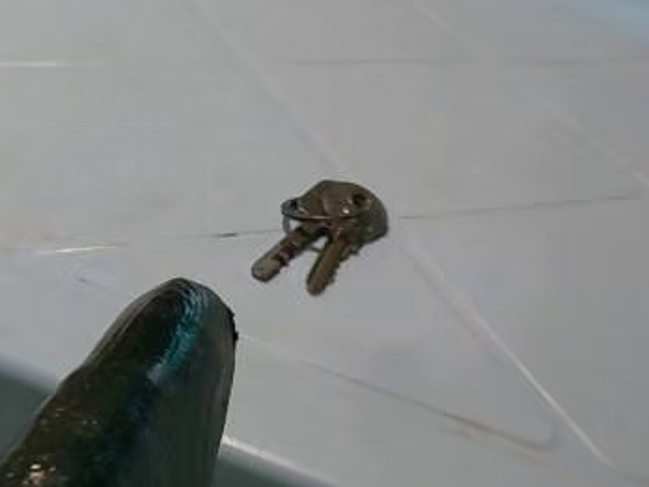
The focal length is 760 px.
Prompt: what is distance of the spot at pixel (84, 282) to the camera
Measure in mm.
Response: ~203 mm

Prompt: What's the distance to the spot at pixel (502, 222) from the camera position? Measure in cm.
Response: ~24.6 cm

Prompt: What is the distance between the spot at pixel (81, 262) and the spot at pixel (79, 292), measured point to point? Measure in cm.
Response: ~1.2 cm

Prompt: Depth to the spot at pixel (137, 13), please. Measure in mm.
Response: ~343 mm

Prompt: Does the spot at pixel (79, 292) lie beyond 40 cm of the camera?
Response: no

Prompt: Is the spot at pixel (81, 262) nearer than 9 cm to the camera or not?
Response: no

